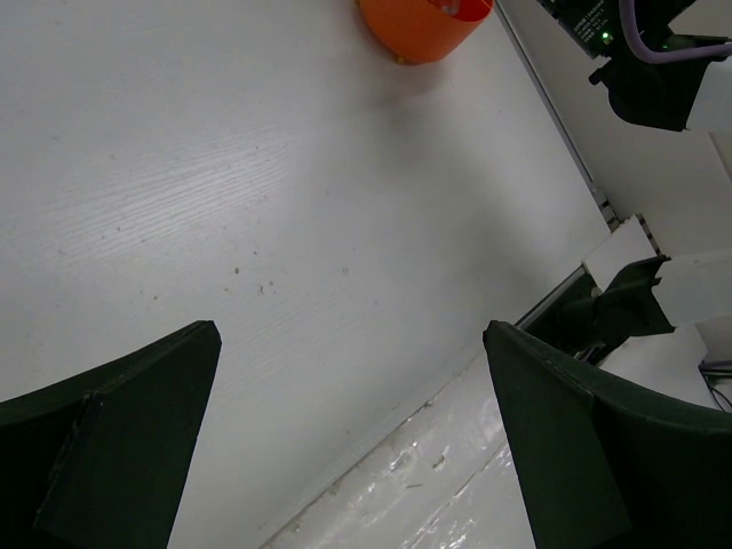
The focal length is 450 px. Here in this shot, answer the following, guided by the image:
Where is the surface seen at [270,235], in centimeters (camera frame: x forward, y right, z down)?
(42.1, -9.3, -4.3)

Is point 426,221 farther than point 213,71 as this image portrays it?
Yes

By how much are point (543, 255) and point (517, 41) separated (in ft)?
1.237

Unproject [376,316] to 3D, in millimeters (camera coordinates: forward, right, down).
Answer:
(460, 8, 36)

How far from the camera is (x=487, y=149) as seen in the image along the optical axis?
61.1cm

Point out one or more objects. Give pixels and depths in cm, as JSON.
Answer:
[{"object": "tub", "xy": [421, 25], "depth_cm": 49.3}]

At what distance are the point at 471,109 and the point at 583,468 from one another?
1.977ft

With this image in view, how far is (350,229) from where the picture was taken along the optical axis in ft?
1.533

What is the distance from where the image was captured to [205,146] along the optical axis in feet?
1.340

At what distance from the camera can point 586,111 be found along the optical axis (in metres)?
0.739

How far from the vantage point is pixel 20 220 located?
0.324m

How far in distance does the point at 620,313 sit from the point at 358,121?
14.28 inches

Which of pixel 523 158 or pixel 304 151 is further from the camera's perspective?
pixel 523 158

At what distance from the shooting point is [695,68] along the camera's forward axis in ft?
1.111

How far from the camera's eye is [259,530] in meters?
0.358

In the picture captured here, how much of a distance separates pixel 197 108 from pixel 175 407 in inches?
14.55

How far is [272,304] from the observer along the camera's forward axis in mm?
407

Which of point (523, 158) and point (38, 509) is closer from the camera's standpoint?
point (38, 509)
